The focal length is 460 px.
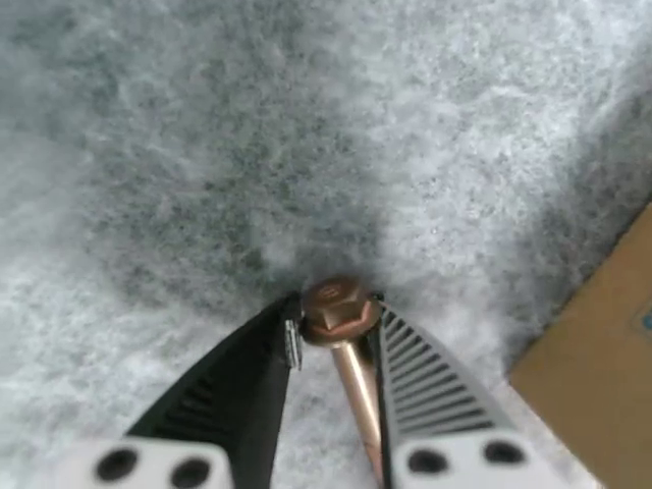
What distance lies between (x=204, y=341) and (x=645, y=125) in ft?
0.43

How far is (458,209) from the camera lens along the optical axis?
119mm

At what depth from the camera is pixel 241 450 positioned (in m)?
0.08

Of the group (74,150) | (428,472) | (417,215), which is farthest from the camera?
(417,215)

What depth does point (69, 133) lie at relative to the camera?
3.71 inches

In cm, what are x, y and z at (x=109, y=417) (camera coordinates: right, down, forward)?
(-5.3, 4.2, 11.2)

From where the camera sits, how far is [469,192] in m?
0.12

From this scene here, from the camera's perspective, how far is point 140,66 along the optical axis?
94 mm

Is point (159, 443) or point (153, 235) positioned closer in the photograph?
point (159, 443)

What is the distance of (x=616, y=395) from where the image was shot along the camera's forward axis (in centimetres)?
10.3

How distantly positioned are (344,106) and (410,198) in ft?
0.09

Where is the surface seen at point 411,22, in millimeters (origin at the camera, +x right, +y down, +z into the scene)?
(19, -50, 104)

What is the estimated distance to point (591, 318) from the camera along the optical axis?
11.9 cm

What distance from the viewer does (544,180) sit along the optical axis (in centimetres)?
12.3

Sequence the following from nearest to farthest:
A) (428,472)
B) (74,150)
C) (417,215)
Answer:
(428,472)
(74,150)
(417,215)

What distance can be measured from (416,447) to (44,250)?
0.09m

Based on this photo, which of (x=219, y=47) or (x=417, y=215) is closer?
(x=219, y=47)

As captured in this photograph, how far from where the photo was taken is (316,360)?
121mm

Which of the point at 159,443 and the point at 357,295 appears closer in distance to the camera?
the point at 159,443

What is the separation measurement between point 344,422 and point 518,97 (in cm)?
9.7

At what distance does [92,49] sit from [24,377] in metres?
0.07

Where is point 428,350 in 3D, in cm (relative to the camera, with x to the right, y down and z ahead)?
(2.2, 2.2, 9.7)

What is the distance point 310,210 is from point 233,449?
54mm
